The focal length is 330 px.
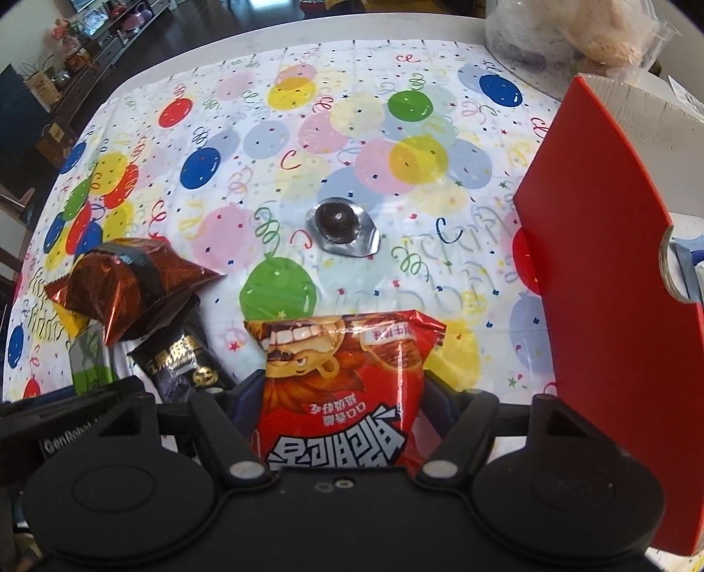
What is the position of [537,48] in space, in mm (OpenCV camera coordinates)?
(191, -250, 210)

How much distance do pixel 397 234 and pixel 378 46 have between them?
244 millimetres

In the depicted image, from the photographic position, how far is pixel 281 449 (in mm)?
117

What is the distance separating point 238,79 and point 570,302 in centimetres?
35.3

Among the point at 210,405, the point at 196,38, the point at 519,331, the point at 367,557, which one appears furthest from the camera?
the point at 196,38

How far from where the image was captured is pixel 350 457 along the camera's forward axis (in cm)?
11.3

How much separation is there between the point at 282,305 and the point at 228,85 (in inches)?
10.15

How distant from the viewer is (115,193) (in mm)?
240

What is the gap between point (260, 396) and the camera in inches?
4.89

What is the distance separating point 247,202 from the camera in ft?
0.709

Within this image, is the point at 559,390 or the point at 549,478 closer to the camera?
the point at 549,478

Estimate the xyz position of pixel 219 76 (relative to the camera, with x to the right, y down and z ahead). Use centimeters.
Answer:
(-14.0, -24.9, 28.4)

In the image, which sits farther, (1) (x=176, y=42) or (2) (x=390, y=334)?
(1) (x=176, y=42)

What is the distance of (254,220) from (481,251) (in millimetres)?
148

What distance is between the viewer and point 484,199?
200 millimetres

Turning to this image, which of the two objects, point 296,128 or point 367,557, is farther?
point 296,128

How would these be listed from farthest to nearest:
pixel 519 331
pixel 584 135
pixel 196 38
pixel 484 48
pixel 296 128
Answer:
pixel 196 38
pixel 484 48
pixel 296 128
pixel 519 331
pixel 584 135

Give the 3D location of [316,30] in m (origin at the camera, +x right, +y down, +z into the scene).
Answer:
(-0.036, -0.332, 0.303)

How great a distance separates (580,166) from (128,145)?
386mm

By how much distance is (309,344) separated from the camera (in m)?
0.132

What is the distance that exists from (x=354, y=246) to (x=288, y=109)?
0.152 metres

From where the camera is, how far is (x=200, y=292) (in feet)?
0.640

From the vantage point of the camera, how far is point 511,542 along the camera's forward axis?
0.116ft
